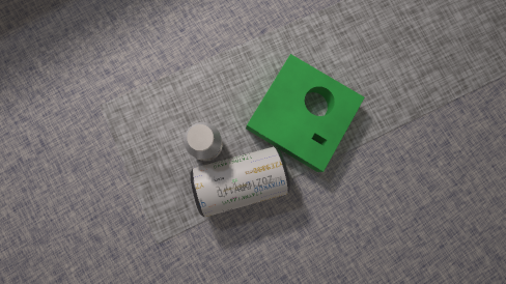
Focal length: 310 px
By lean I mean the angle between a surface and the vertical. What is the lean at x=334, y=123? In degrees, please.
90

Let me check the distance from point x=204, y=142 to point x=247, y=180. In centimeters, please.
8

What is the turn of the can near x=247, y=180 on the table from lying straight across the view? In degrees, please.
15

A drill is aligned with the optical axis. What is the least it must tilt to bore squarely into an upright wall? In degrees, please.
83

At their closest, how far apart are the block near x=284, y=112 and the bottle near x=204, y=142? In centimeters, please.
4

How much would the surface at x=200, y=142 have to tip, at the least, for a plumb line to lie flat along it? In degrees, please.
90

